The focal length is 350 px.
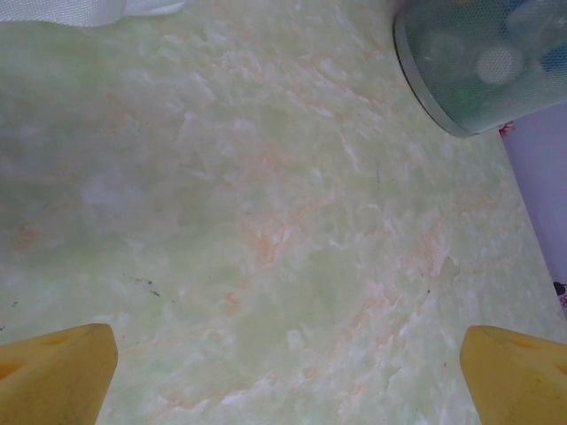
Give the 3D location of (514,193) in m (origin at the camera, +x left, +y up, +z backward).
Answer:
(-0.372, 0.030, -0.556)

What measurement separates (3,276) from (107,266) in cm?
4.6

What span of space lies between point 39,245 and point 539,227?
2.401ft

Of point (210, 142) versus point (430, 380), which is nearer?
point (210, 142)

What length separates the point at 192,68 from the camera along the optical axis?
264 millimetres

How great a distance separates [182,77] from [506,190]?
1.688 ft

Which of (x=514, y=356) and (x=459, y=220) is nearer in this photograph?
(x=514, y=356)

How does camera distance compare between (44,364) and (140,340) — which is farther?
(140,340)

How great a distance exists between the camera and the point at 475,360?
88 millimetres

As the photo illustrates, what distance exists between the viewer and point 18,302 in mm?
168

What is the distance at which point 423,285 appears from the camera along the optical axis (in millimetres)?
356

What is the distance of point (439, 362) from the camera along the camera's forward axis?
33.9 cm

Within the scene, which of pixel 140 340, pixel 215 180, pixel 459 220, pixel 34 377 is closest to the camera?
pixel 34 377

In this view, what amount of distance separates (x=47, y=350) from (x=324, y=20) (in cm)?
40.2

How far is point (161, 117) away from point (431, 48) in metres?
0.344

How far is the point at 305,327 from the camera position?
26.0 cm

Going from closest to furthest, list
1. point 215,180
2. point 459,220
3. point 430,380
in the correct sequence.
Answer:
1. point 215,180
2. point 430,380
3. point 459,220

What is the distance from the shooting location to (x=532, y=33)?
348 millimetres

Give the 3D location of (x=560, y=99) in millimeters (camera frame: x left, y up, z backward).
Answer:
(-322, 131, -401)

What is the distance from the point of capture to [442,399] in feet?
1.071

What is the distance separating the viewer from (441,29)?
0.404 meters

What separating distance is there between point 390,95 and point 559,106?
0.375m

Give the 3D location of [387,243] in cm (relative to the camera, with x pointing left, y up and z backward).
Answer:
(-10.2, -3.0, -34.0)
